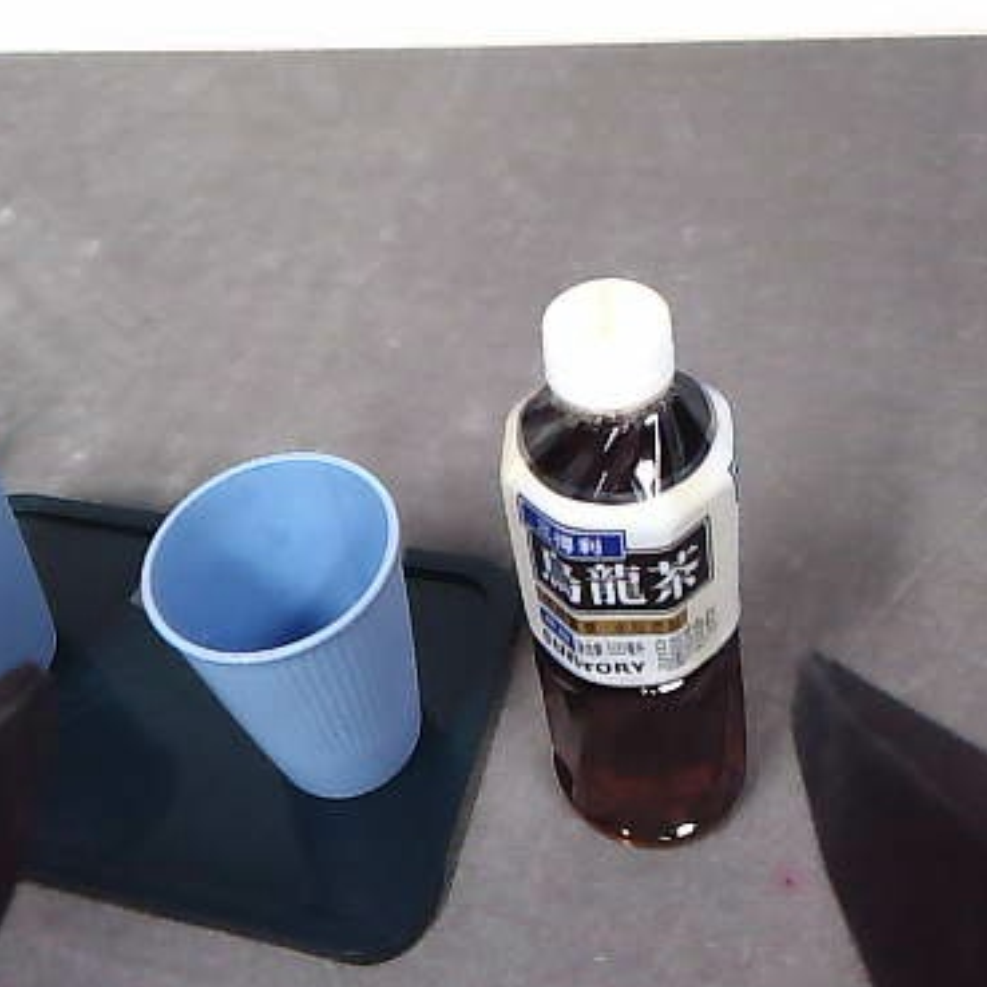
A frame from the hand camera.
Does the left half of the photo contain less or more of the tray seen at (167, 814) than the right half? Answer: more
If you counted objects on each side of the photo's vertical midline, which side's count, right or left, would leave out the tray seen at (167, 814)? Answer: right
